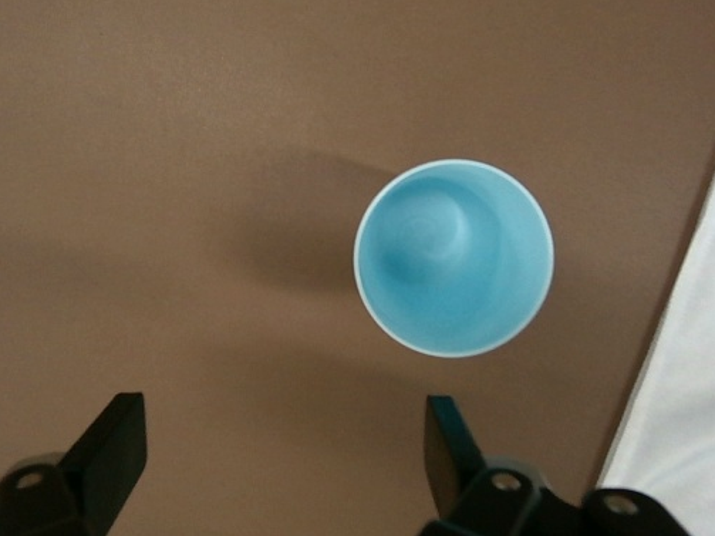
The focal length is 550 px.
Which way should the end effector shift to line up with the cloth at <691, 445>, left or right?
right
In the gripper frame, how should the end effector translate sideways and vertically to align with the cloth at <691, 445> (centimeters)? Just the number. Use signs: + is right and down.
(21.4, 7.0)
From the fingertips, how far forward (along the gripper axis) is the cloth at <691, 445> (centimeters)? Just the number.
12.9
